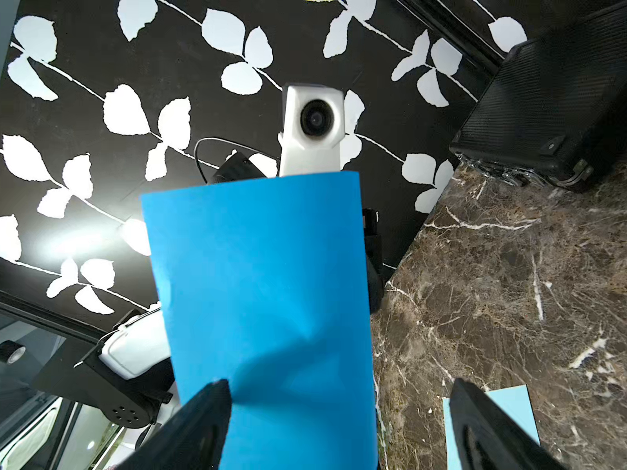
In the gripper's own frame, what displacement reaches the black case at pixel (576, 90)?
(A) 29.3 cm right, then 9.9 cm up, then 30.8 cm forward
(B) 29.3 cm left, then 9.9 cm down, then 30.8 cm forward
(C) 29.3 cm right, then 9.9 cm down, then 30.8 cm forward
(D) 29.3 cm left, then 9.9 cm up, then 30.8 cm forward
(A) 29.3 cm right, then 9.9 cm up, then 30.8 cm forward
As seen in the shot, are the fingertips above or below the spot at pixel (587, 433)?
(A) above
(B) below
(A) above
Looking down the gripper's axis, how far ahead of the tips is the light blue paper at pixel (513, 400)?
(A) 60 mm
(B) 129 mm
(B) 129 mm
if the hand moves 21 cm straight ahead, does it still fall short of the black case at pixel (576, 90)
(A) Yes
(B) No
(A) Yes
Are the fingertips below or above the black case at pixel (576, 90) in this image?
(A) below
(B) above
(A) below
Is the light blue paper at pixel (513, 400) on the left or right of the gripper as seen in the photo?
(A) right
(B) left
(A) right
